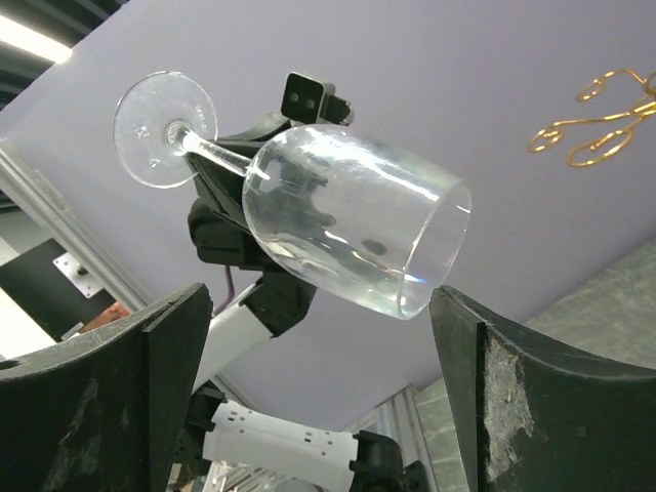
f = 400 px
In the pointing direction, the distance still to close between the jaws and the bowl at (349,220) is 0.7 inches.
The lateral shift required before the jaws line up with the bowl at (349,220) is 0.3 inches to the right.
